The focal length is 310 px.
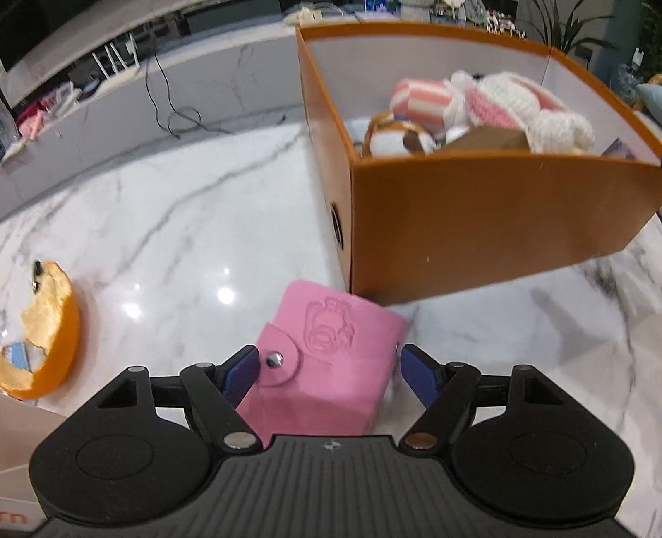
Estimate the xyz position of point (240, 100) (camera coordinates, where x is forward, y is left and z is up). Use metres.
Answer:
(0.969, 0.334, 0.649)

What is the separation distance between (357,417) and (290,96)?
1.152 metres

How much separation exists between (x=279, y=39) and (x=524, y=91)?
3.164 feet

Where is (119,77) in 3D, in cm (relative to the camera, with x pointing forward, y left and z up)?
(78.5, 81.5, 76.8)

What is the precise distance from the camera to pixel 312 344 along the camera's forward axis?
17.1 centimetres

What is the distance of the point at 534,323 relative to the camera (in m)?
0.188

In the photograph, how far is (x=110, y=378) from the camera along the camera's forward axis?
7.20 inches

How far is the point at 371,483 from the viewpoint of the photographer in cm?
4.8

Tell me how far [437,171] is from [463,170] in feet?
0.036

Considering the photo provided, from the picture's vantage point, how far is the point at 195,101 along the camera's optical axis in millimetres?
912

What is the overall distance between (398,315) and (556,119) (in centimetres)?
18.0

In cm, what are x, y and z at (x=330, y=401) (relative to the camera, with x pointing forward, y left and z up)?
(15.6, 0.0, -6.6)

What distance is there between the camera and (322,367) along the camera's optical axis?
0.539 ft

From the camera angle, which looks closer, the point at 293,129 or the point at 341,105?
the point at 341,105

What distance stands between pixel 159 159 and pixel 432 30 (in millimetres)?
332

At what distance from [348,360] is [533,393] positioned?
0.341ft

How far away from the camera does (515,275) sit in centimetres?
19.9

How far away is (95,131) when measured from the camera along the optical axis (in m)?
0.838

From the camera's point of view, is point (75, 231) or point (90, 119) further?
point (90, 119)

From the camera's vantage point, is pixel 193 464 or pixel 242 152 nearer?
pixel 193 464

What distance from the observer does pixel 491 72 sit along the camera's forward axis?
25.5cm

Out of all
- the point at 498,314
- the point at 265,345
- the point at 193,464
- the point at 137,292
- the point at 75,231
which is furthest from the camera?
the point at 75,231

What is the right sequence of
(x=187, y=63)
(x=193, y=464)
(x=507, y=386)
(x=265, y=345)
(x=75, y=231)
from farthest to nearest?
(x=187, y=63), (x=75, y=231), (x=265, y=345), (x=507, y=386), (x=193, y=464)
